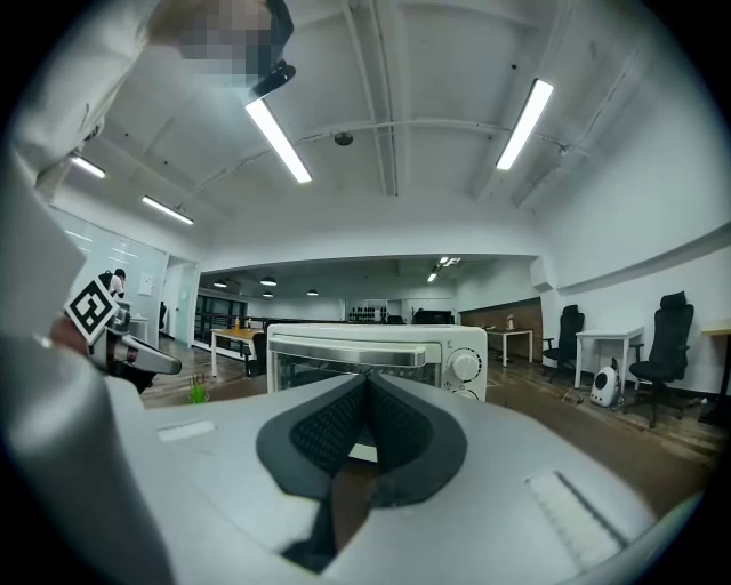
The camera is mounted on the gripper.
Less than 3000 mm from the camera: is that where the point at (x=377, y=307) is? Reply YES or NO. NO
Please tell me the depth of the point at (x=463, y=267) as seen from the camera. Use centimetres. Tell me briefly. The point at (x=463, y=267) has a depth from the camera of 432.9 cm.
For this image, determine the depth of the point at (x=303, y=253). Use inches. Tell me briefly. The depth of the point at (x=303, y=253) is 116.2 in.
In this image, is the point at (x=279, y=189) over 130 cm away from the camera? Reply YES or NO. YES
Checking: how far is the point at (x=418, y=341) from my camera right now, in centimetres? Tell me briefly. The point at (x=418, y=341) lies at roughly 25.9 cm from the camera.
